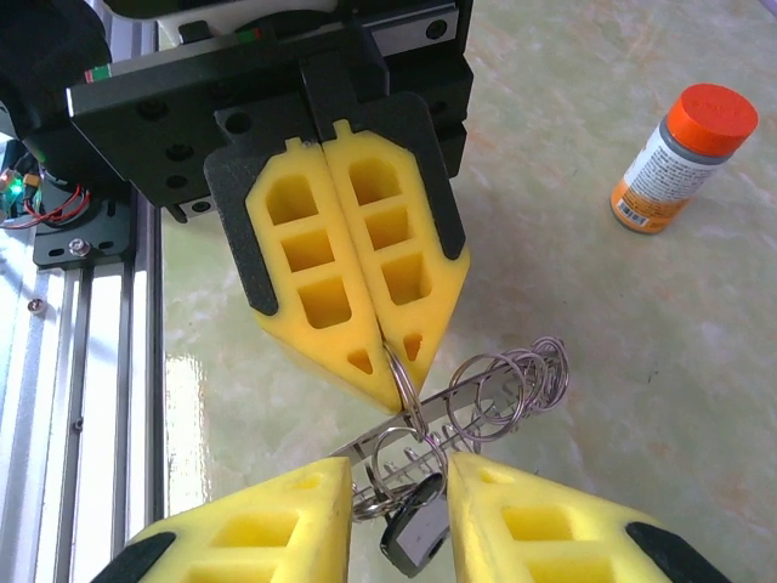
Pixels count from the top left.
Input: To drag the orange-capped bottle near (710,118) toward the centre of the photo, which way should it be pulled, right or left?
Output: left
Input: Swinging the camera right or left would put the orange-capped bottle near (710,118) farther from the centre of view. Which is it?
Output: left
